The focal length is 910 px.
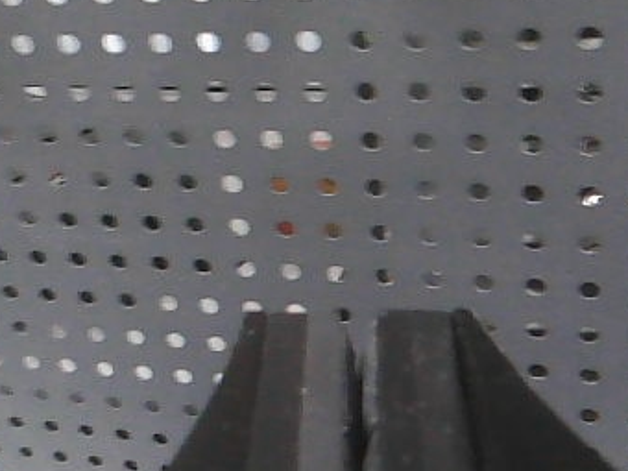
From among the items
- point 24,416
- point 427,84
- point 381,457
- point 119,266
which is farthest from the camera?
point 24,416

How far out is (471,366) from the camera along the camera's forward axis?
0.317 ft

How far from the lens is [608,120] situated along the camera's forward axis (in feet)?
0.834

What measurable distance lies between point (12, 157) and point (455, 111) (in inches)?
6.32

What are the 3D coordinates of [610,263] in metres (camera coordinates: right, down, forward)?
(0.090, 0.008, 0.278)

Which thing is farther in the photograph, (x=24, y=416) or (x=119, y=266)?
(x=24, y=416)

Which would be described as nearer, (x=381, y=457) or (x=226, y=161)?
(x=381, y=457)

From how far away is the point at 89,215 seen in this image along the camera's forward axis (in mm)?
331

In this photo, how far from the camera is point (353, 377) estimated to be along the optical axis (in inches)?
3.95

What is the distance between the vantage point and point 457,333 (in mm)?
106

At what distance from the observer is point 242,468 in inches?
3.25

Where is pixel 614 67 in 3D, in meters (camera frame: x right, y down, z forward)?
(0.083, -0.046, 0.246)

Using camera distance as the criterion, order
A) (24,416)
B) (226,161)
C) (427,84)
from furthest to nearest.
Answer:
(24,416) → (226,161) → (427,84)

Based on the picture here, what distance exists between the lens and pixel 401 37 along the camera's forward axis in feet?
0.855

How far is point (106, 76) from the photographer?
29.8 centimetres

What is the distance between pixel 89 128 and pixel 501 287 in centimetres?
14.6

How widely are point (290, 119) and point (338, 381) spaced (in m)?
0.197

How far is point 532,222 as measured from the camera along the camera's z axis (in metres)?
0.279

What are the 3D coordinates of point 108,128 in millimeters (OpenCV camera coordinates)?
(-69, -36, 308)

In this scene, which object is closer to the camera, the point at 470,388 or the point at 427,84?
the point at 470,388

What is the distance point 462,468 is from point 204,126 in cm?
22.4

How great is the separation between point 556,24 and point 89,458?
269 mm

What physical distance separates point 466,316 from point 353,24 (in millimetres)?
169
